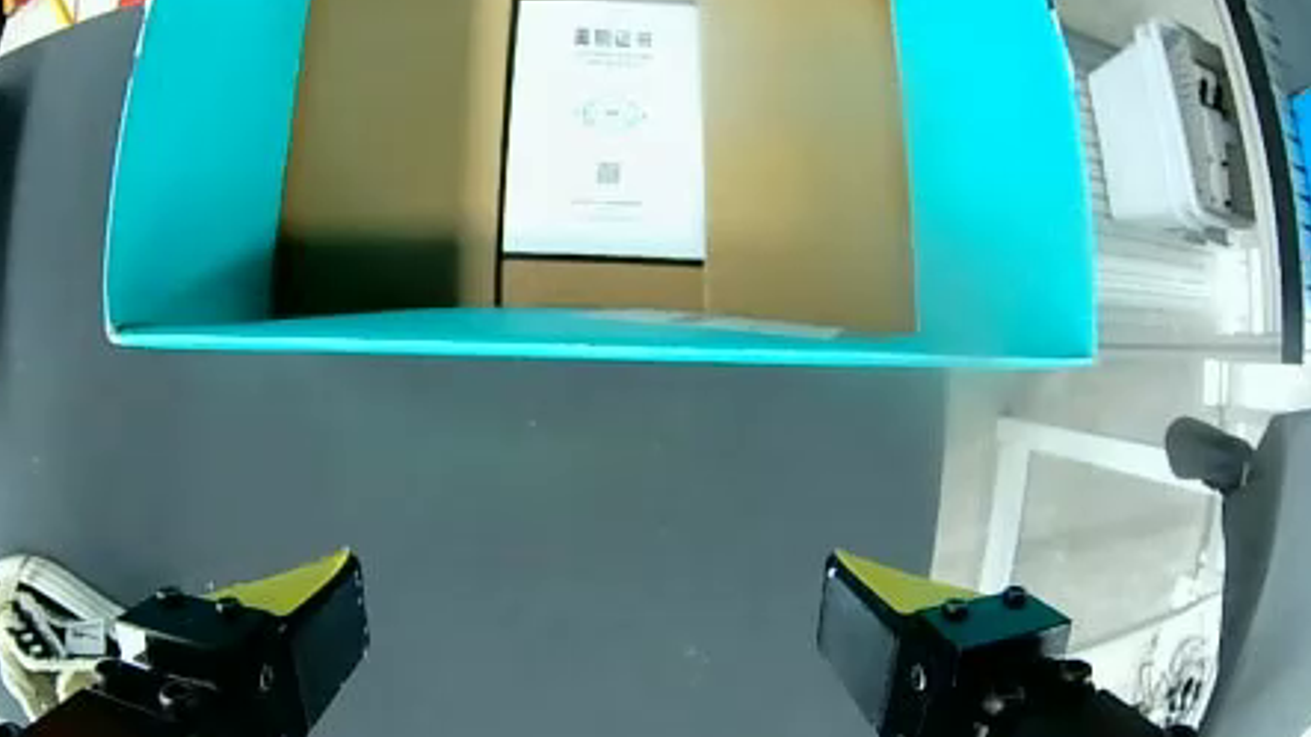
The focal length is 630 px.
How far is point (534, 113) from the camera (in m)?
0.348
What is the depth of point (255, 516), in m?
0.346
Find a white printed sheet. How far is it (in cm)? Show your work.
Position in the image: (602, 128)
Edges: (507, 125), (702, 132)
Apparent span = sqrt((702 - 507)^2 + (132 - 125)^2) = 195 px
Real span ≈ 11.5 cm
Distance from the camera = focal length * real span / apparent span = 630 * 11.5 / 195 = 37.2 cm
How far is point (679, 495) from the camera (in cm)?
35.1
